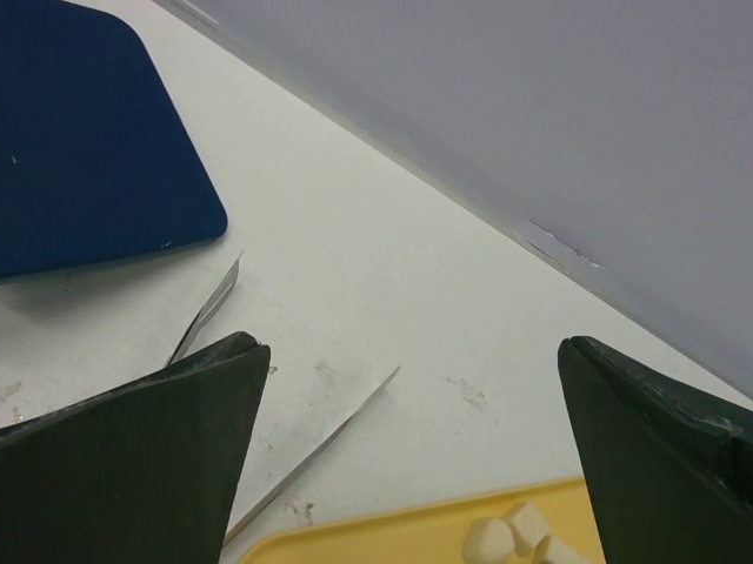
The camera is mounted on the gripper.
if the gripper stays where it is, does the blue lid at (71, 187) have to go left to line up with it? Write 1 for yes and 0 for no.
0
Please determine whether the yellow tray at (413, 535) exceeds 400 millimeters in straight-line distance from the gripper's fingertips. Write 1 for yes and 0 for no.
0
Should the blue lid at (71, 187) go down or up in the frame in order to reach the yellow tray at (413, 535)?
Down
